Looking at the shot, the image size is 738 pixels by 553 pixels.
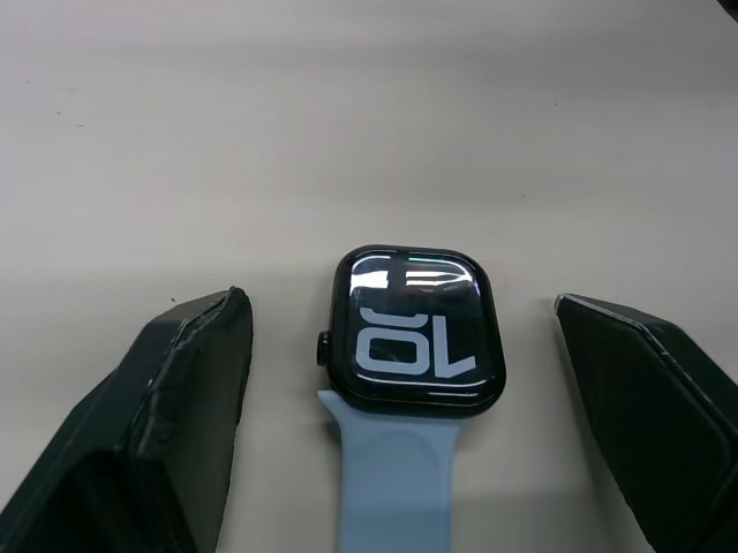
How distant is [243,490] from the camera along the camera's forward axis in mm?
85

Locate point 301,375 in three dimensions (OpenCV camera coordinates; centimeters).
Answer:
(-1.4, 2.1, 9.7)

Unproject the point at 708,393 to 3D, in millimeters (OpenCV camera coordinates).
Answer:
(46, 16, 61)

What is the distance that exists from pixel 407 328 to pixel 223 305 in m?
0.036

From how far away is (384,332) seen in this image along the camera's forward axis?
92mm

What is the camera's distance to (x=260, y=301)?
10.5 cm

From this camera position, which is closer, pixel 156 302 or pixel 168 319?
pixel 168 319

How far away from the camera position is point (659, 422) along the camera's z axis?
2.65 inches

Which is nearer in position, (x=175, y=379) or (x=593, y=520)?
(x=175, y=379)

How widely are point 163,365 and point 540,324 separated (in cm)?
8.2

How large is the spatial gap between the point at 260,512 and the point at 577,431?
66 mm

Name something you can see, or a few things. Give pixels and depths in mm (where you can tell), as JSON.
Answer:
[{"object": "tabletop", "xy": [347, 115]}, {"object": "watch", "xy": [418, 328], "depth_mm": 94}]

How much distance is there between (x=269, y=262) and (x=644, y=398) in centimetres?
8.1

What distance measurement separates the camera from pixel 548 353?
0.340 feet

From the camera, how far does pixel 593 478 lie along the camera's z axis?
0.090 metres

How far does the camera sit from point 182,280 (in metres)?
0.107

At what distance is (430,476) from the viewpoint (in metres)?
0.084
